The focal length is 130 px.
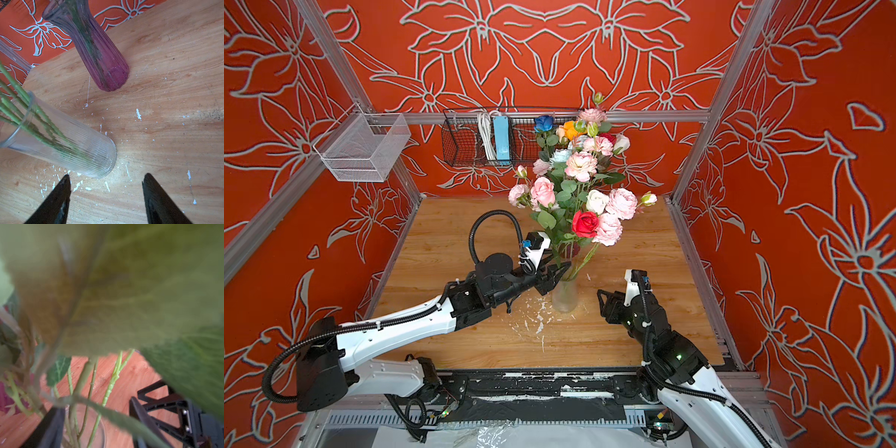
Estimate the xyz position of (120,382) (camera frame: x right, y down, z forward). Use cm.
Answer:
(2.8, 15.8, 47.1)

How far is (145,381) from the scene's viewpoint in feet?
1.671

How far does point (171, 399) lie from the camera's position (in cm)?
20.2

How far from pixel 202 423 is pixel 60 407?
0.628 feet

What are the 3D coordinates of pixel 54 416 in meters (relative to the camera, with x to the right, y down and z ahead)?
(-0.034, 0.044, 0.071)

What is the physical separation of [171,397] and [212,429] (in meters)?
0.053

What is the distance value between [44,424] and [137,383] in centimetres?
46.2

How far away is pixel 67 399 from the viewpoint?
0.301ft

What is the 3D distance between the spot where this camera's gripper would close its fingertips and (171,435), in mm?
170

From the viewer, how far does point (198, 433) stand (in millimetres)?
184

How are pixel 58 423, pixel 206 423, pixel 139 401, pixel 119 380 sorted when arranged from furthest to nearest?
pixel 119 380, pixel 139 401, pixel 206 423, pixel 58 423

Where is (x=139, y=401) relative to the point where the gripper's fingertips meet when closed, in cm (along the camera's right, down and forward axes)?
(7.0, 8.2, 18.6)

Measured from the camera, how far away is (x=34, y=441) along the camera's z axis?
0.055m

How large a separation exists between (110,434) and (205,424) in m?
0.239

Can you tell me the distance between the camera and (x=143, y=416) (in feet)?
0.256

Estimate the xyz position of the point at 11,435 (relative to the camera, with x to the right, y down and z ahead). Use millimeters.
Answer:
(-235, 216, 271)

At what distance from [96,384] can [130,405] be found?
366 millimetres

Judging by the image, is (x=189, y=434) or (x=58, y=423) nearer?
(x=58, y=423)

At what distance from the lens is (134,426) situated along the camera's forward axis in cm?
7.8

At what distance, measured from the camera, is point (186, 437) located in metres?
0.194

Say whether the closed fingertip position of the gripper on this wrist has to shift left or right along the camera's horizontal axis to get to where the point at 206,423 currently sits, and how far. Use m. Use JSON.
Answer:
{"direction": "right", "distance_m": 0.134}

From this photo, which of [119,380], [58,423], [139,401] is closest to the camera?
[58,423]

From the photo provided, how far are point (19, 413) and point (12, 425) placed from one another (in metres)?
0.027

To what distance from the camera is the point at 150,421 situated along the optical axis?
75 mm

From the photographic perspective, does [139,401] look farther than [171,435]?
Yes
